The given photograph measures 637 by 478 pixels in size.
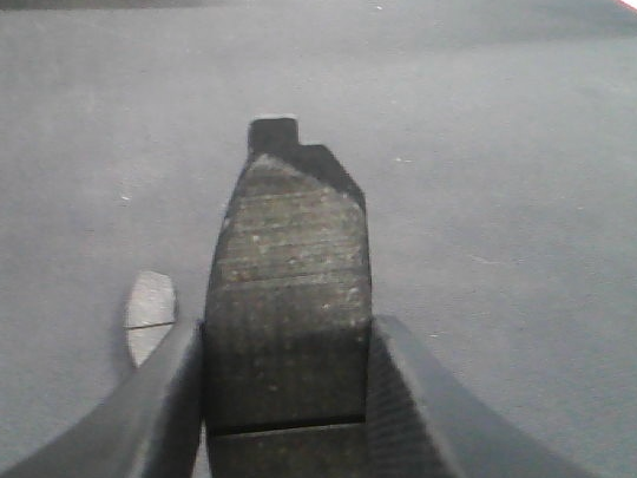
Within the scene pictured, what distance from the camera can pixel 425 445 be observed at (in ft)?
0.271

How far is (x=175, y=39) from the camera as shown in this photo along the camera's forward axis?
0.767 meters

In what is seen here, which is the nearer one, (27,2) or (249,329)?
(249,329)

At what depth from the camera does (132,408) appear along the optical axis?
0.291 feet

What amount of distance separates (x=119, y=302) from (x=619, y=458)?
0.356m

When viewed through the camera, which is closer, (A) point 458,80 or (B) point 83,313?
(B) point 83,313

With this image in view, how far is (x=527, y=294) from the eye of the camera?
49.1 centimetres

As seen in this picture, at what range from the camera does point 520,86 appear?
77.2 cm

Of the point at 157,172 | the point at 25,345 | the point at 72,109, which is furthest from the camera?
the point at 72,109

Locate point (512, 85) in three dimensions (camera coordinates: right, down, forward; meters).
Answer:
(0.253, -0.201, 0.772)

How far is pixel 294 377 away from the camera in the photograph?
0.384ft

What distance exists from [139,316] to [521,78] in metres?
0.614

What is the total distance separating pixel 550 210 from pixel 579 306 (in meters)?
0.122

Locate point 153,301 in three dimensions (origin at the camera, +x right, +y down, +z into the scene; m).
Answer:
(-0.119, 0.045, 0.420)

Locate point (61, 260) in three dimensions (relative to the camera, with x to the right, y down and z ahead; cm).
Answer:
(-20.3, 1.7, 45.5)

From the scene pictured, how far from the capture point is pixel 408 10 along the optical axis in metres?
0.933

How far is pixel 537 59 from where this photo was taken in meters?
0.840

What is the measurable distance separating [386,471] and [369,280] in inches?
1.41

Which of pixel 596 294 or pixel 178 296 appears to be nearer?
pixel 178 296

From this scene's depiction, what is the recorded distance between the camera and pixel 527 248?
53.3cm

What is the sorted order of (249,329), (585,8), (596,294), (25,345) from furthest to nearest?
(585,8)
(596,294)
(25,345)
(249,329)

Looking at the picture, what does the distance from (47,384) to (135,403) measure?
0.331 metres

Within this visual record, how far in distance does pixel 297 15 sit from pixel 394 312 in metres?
0.576
